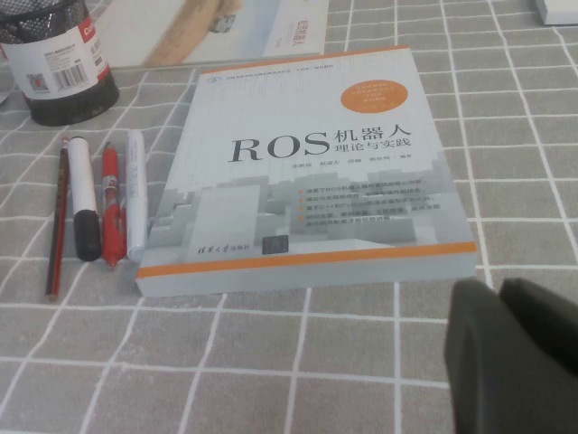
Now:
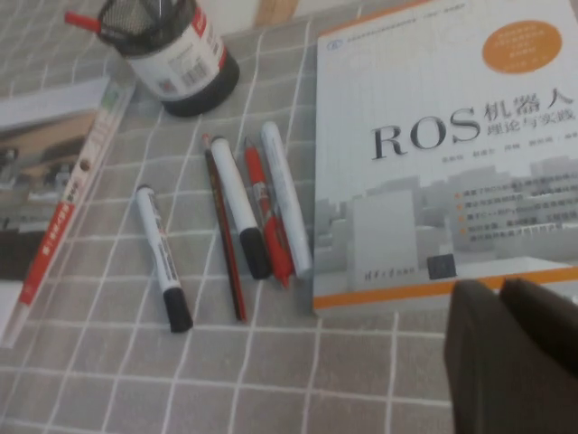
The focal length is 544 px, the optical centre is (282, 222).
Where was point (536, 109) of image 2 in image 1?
[379, 137]
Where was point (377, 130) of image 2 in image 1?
[238, 141]
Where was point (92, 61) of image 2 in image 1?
out of view
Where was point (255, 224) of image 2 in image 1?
[94, 209]
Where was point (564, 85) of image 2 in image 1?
[404, 123]
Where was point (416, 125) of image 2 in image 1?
[274, 140]
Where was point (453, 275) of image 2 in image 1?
[286, 251]
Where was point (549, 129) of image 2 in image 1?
[388, 151]
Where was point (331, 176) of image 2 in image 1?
[186, 172]
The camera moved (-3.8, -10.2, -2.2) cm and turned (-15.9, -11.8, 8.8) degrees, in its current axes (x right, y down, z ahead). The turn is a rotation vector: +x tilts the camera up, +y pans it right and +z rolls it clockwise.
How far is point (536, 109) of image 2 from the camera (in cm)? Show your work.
Match in image 1: (379, 137)
Lens distortion: small
Corrected for the turn = (379, 137) rotated by (15.9, 11.8, -8.8) degrees = (487, -66)
Shift in y = -66 - 109 = -175 px
Pixels from centre = -66 - 222 = -288 px
Depth = (focal length · move down - pixels from centre · move ahead) / shift = (544 · (-10.2) - (-288) · (-2.2)) / (-175) = (-5548.8 - 633.6) / (-175) = -6182.4 / (-175) = 35.3 cm
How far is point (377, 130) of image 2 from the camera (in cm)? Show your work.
Match in image 1: (238, 141)
Lens distortion: small
Corrected for the turn = (238, 141) rotated by (15.9, 11.8, -8.8) degrees = (326, -25)
Shift in y = -25 - 130 = -155 px
Pixels from centre = -25 - 222 = -247 px
Depth = (focal length · move down - pixels from centre · move ahead) / shift = (544 · (-10.2) - (-247) · (-2.2)) / (-155) = (-5548.8 - 543.4) / (-155) = -6092.2 / (-155) = 39.3 cm
